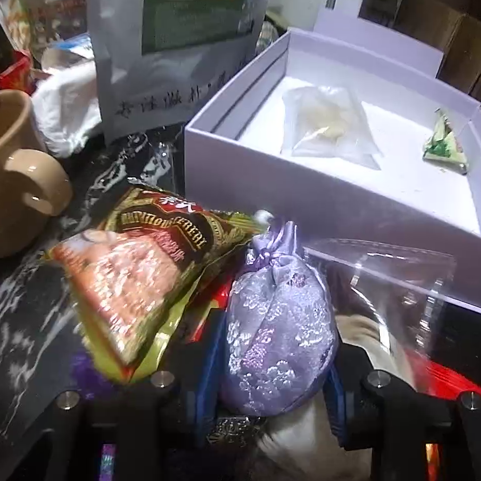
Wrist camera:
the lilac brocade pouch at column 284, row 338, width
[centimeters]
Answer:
3.4 centimeters.
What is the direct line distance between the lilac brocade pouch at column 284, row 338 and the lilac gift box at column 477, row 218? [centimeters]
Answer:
22.9 centimeters.
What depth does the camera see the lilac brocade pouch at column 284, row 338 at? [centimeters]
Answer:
8.8 centimeters.
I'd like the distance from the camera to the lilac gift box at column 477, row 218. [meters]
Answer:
0.230 meters.
